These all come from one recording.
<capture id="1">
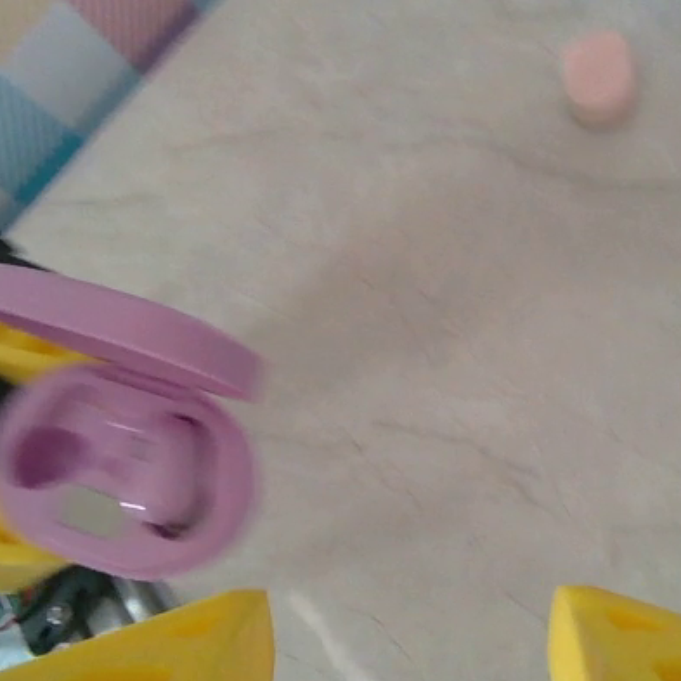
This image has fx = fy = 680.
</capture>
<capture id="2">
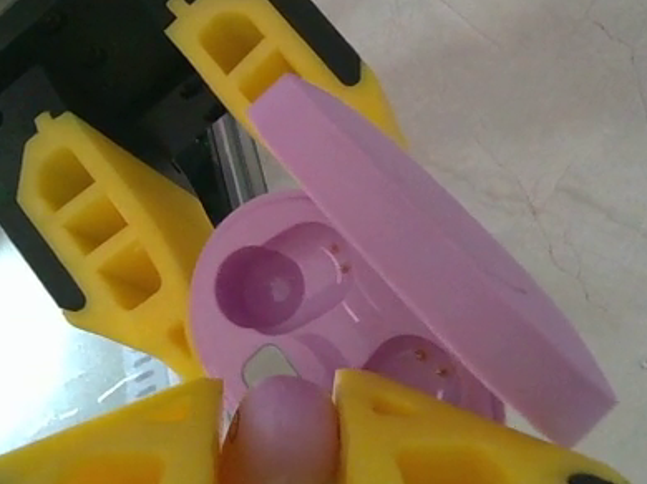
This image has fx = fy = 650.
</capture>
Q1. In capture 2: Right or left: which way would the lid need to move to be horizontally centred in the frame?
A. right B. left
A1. B

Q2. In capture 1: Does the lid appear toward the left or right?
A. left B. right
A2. A

